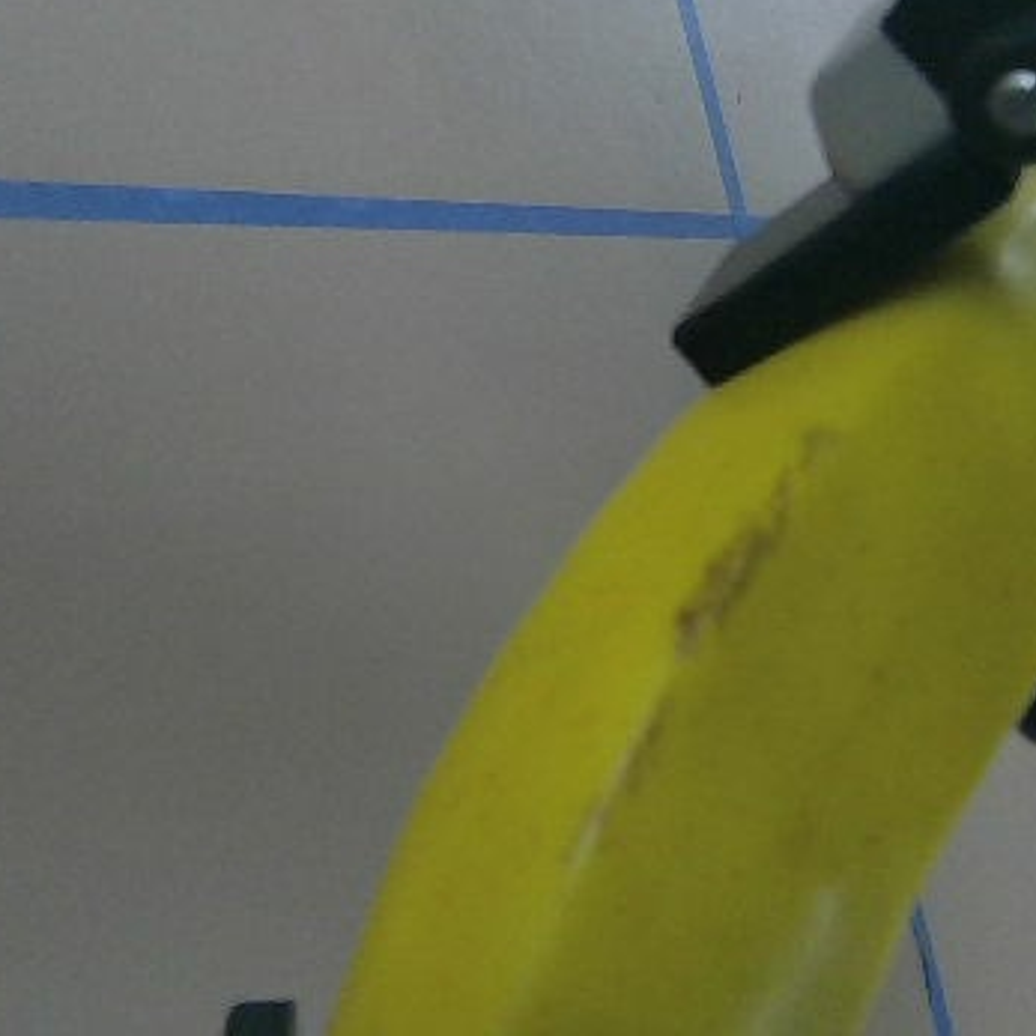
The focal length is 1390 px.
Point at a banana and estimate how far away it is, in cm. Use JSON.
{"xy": [703, 780], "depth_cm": 11.3}
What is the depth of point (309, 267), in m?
0.403
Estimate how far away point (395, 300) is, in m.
0.423
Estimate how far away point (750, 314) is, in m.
0.153
